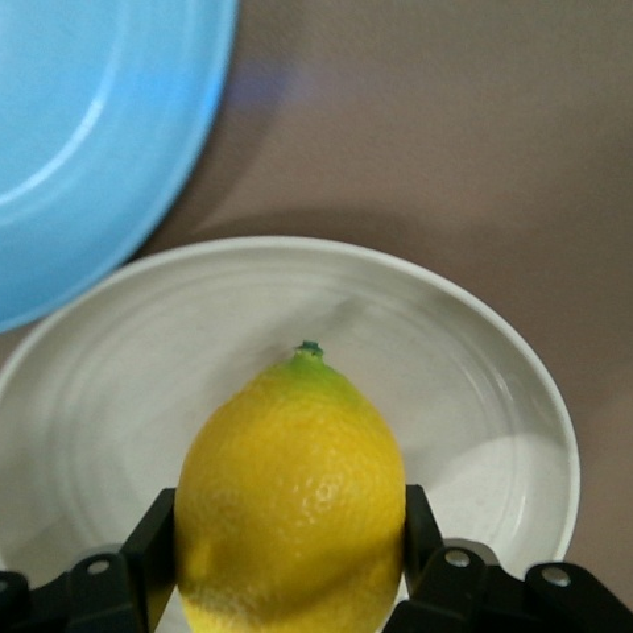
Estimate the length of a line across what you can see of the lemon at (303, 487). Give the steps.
Real span ≈ 6.0 cm
Opposite edges: (178, 487), (404, 487)
Apparent span = 404 - 178 = 226 px
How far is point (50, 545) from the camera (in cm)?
18.4
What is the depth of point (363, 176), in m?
0.15
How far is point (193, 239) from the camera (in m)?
0.16
